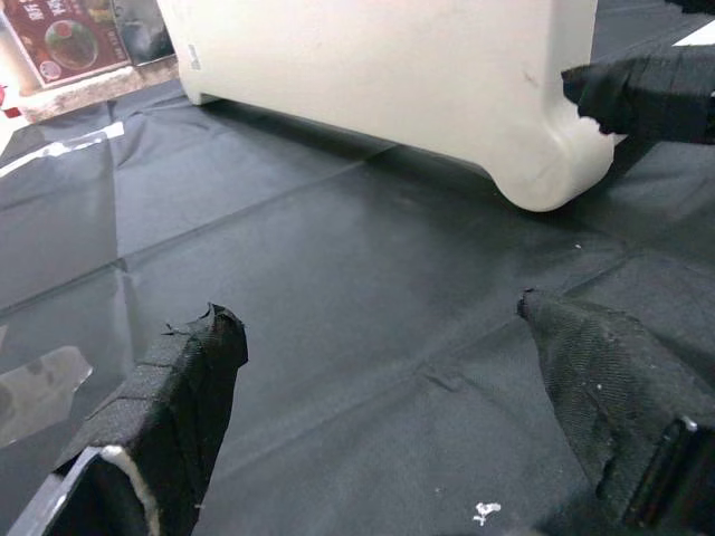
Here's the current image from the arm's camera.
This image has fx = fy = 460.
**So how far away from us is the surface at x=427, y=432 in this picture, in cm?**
18.2

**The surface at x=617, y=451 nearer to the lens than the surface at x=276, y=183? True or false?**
True

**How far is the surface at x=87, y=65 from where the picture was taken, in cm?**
100.4

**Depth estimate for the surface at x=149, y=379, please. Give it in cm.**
7.2

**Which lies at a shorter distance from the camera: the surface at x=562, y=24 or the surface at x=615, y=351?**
surface at x=615, y=351

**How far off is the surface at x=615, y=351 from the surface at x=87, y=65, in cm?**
123.3

